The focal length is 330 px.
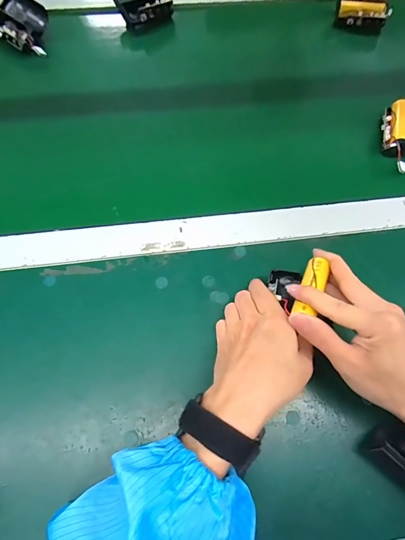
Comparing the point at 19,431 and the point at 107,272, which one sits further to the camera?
the point at 107,272

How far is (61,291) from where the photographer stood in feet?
1.196

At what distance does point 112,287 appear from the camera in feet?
1.206

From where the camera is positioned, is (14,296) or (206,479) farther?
(14,296)

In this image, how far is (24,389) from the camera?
1.057 feet

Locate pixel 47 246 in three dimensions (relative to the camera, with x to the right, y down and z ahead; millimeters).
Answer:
(-173, -25, 384)

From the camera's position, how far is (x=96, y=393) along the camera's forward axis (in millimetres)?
320

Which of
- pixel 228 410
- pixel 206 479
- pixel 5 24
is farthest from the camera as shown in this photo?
pixel 5 24

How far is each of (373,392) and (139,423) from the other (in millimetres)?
208

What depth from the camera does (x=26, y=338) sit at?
13.50 inches

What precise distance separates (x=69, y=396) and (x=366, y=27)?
2.259 ft

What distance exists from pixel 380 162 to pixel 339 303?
26.9 centimetres

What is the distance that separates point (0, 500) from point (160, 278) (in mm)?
245

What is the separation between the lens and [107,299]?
362mm

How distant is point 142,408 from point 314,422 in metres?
0.165

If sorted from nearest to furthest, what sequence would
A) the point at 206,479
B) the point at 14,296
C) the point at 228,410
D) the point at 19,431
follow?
the point at 206,479 → the point at 228,410 → the point at 19,431 → the point at 14,296

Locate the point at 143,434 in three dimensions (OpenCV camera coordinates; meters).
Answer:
(-0.054, 0.153, 0.304)

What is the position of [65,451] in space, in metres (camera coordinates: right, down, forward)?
(-0.123, 0.163, 0.298)

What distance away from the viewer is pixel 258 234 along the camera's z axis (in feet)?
1.272

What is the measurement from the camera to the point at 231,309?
32.8 centimetres

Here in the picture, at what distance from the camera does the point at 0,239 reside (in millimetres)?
389

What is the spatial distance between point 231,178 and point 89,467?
14.57 inches

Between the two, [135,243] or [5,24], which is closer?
[135,243]
